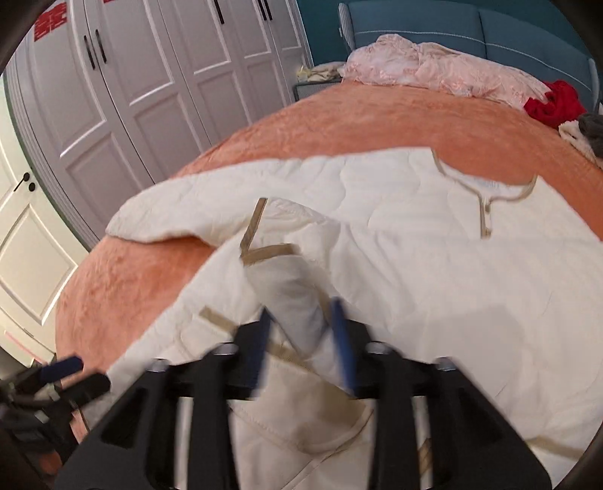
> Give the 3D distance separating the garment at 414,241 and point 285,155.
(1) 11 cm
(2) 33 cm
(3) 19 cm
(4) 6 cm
2
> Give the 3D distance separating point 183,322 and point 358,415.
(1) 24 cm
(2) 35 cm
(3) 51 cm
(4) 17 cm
4
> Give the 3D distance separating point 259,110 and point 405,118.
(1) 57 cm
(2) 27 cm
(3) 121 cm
3
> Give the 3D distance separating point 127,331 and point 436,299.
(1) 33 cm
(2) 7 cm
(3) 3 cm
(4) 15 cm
1
